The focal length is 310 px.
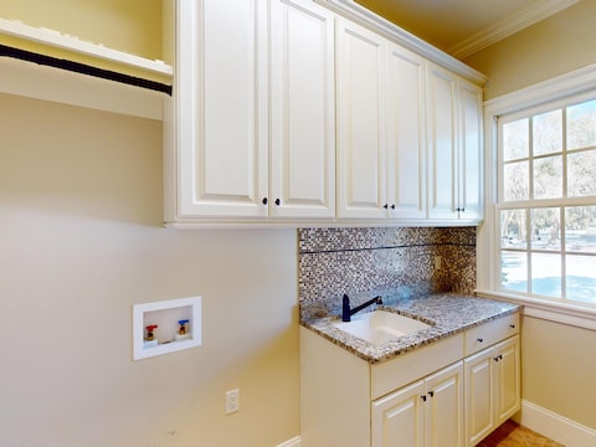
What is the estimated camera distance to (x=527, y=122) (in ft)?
6.75

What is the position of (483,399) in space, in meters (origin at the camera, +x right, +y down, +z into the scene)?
(1.11, 1.04, 1.77)

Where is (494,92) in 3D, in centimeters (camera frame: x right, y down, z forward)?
(143, -95, 217)

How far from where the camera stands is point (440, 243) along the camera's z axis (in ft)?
8.35

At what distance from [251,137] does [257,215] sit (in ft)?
1.07

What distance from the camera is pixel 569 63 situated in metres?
1.79

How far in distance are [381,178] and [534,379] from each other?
175 centimetres

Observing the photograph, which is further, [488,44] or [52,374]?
[488,44]

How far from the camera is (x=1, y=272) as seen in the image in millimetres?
1192

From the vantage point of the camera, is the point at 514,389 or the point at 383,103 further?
the point at 514,389

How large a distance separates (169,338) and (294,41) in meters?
1.49

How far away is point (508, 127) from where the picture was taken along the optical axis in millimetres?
2158

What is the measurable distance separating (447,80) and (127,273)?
7.13ft

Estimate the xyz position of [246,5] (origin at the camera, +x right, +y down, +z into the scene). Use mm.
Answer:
(-207, -900, 1301)

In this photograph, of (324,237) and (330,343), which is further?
(324,237)

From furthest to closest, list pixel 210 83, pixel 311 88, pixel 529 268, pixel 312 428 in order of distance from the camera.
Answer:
pixel 529 268, pixel 312 428, pixel 311 88, pixel 210 83

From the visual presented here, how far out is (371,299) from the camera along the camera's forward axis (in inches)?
77.9

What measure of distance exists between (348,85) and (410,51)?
0.58 metres

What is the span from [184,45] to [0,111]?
0.69 meters

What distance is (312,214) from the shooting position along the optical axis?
4.80 feet

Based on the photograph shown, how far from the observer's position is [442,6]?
6.30 ft

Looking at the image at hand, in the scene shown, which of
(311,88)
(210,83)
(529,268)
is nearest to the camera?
(210,83)

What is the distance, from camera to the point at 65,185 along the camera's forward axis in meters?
1.28
